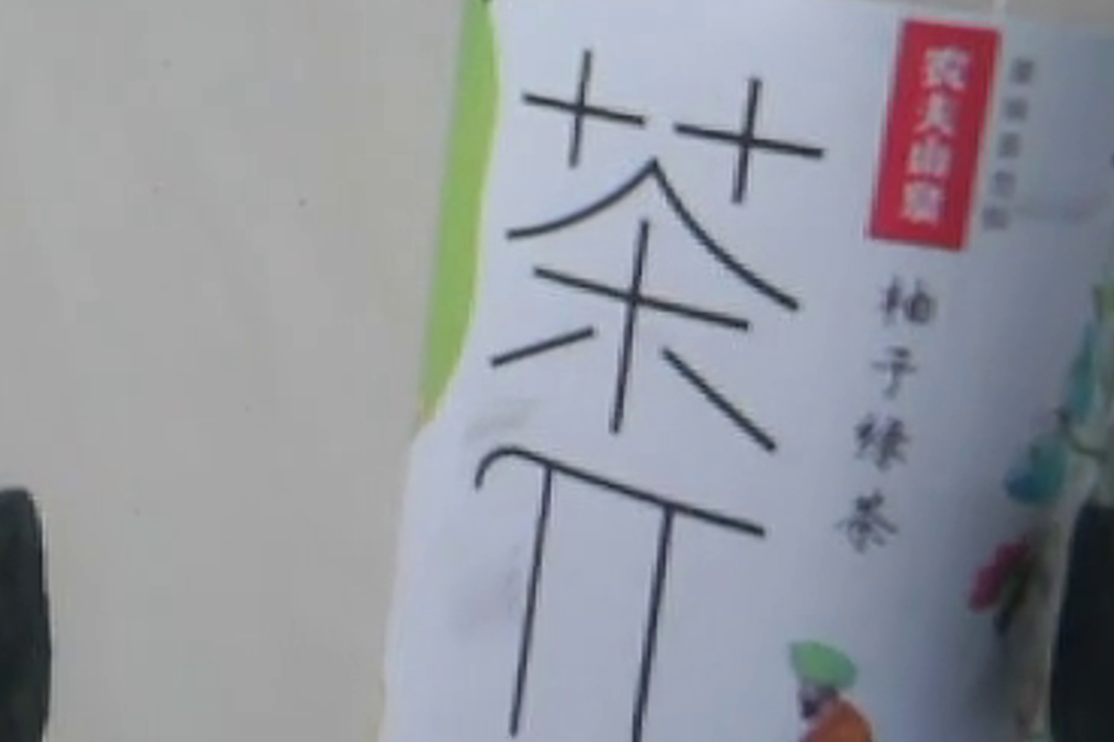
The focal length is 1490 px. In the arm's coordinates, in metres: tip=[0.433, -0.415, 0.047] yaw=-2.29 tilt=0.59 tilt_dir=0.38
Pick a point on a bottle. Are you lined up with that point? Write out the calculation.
Bottle: pixel (824, 77)
Where the gripper would land: (596, 592)
Offset right in the image ≈ 0.018 m
Offset up in the image ≈ 0.043 m
Image right, in the arm's axes = (cos(yaw), sin(yaw)) = (cos(-2.29), sin(-2.29)) = (-0.659, -0.752)
Image up, in the arm's axes = (-sin(yaw), cos(yaw)) = (0.752, -0.659)
Move = offset right · image right + offset up · image up = 0.018 · (-0.659, -0.752) + 0.043 · (0.752, -0.659) = (0.020, -0.042) m
Target = tip + move = (0.433, -0.415) + (0.020, -0.042) = (0.453, -0.457) m
Distance to move = √(0.020² + (-0.042)²) = 0.047 m
Lined up (within 0.02 m)? 0.047 ≥ 0.02, so no
